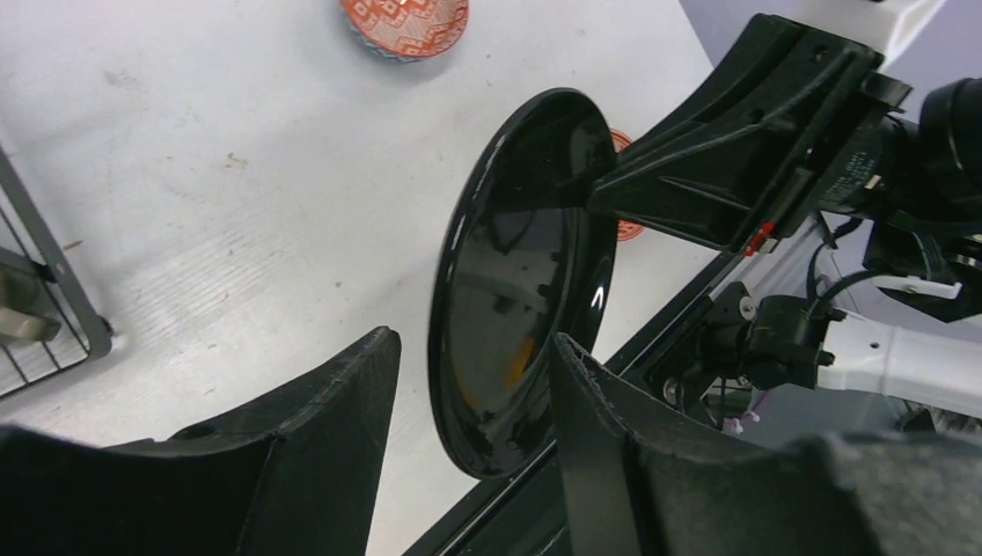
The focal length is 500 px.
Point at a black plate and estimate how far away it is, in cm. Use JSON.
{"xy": [526, 261], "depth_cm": 20.6}
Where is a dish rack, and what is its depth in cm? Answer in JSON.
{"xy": [38, 359], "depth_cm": 33.2}
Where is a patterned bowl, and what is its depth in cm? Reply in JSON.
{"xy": [407, 29], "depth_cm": 45.0}
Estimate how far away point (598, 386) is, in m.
0.096
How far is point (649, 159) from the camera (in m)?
0.226
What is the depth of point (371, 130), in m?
0.454
